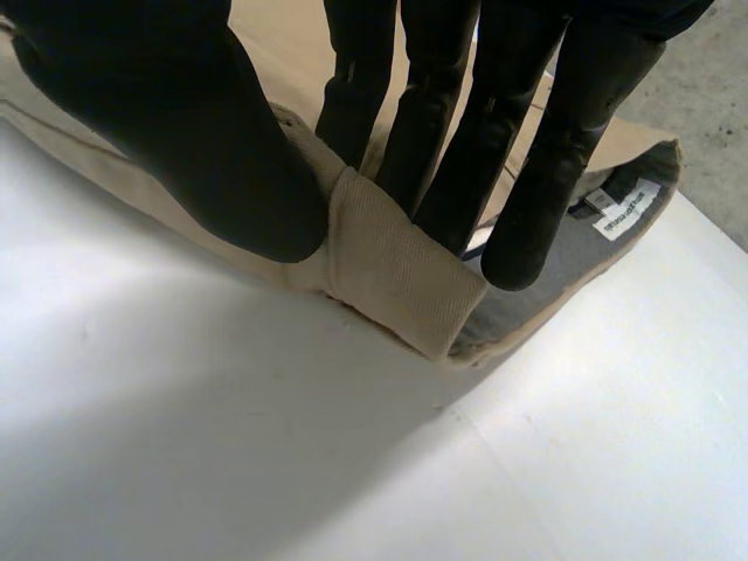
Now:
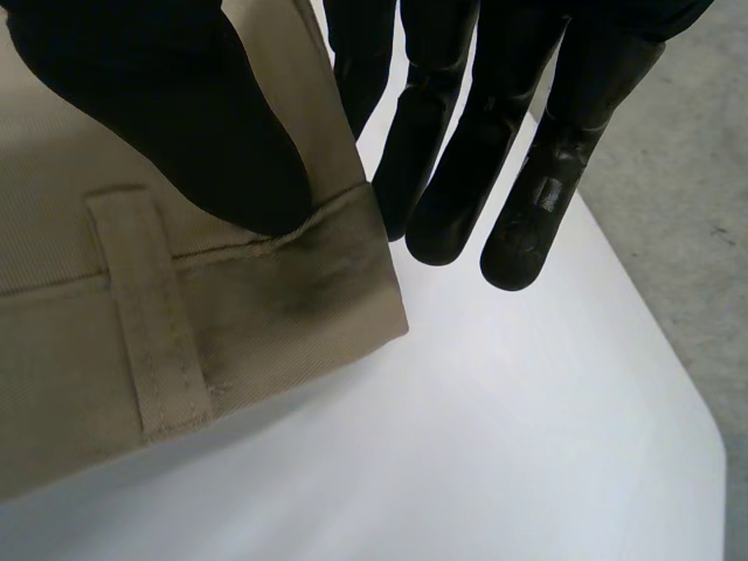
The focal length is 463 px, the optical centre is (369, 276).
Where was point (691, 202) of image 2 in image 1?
out of view
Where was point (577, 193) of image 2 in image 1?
[723, 233]
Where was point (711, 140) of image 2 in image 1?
out of view
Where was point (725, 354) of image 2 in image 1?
out of view
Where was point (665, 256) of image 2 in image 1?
out of view
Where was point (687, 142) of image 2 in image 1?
out of view
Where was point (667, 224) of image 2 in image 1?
out of view
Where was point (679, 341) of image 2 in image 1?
out of view
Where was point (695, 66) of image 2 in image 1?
out of view
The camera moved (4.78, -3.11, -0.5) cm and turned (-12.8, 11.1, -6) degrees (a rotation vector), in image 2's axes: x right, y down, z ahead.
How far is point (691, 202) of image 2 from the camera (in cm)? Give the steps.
In image 1: out of view, so can't triangulate
Estimated depth ≈ 52.5 cm
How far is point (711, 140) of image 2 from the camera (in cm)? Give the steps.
In image 1: out of view, so can't triangulate
Estimated depth ≈ 49.9 cm
